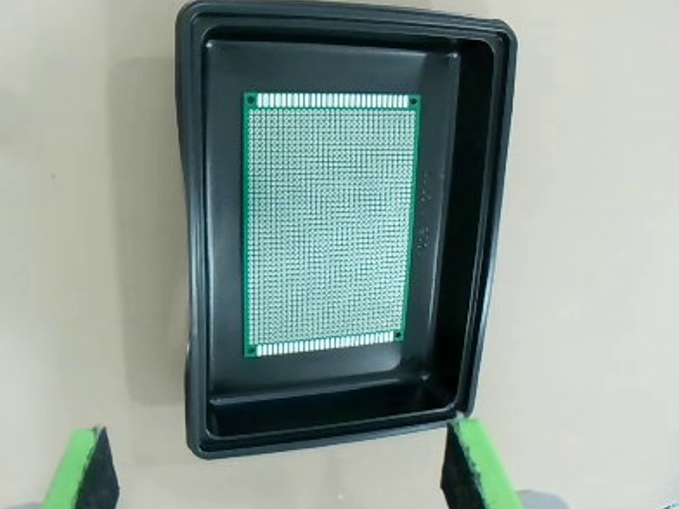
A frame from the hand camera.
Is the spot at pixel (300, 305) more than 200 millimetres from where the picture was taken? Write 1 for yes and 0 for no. 1
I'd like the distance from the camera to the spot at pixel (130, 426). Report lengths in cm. 27.4 centimetres
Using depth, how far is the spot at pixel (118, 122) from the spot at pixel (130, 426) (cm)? 14.0 centimetres
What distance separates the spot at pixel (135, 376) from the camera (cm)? 26.7 centimetres
